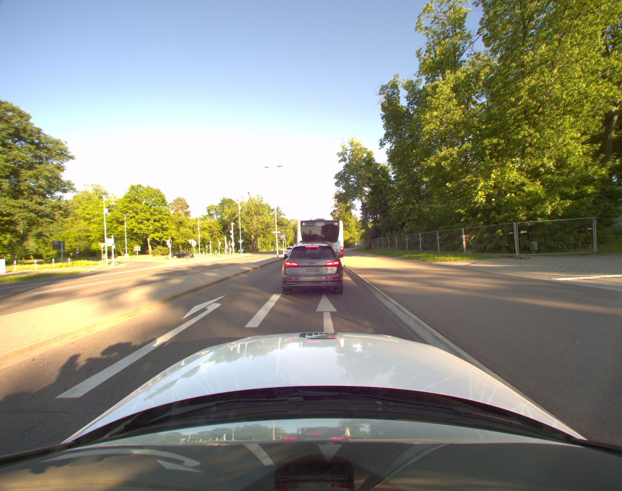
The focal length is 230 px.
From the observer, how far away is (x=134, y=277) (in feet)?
42.0

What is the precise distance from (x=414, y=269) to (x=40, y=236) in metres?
40.7

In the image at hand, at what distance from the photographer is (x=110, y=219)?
64.3 meters

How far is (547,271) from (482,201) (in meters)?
9.27

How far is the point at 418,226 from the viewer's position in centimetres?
2500

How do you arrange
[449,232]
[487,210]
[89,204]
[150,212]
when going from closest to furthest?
[487,210], [449,232], [150,212], [89,204]

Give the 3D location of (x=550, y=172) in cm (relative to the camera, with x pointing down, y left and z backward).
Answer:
(-494, -1641, -1625)

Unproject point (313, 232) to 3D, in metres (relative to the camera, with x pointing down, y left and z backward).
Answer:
(-0.61, 0.13, -12.49)

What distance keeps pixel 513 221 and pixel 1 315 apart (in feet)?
75.8

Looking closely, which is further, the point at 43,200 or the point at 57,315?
the point at 43,200

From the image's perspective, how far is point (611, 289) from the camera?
524 centimetres

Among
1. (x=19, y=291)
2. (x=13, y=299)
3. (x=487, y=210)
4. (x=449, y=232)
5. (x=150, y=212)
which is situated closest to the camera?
(x=13, y=299)

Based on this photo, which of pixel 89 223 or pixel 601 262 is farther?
pixel 89 223

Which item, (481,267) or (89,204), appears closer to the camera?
(481,267)

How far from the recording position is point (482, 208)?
52.7 ft

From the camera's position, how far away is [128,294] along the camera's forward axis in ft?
23.5

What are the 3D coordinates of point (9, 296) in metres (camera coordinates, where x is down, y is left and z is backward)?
(1.80, 10.62, -8.09)

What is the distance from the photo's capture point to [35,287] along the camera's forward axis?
10.1 m

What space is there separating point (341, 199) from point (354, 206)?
294 centimetres

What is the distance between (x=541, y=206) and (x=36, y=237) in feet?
156

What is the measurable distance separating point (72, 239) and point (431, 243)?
93960mm

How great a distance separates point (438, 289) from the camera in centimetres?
649

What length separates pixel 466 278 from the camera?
7919mm
